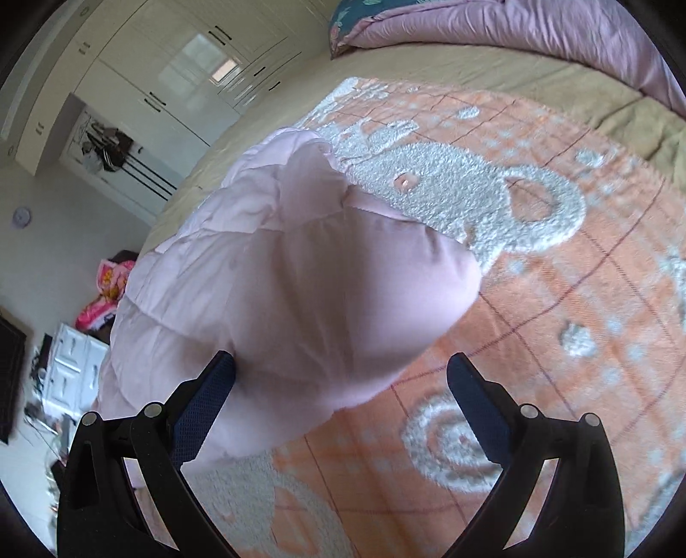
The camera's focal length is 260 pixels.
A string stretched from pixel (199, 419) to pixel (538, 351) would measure 15 centimeters.
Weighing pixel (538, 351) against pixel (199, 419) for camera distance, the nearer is pixel (199, 419).
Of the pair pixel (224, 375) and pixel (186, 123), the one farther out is pixel (186, 123).
